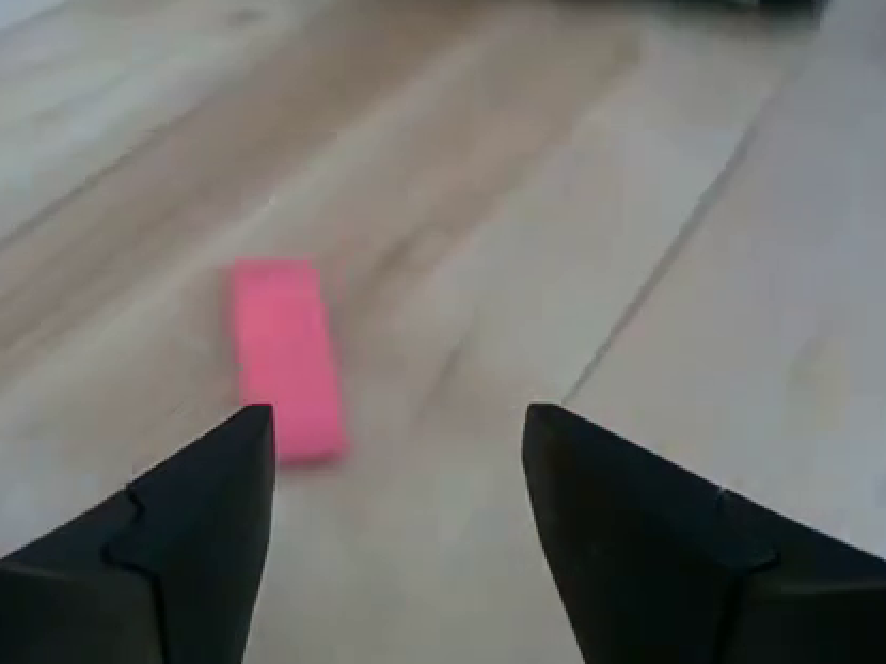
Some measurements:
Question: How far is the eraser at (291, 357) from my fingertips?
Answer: 5.5 centimetres.

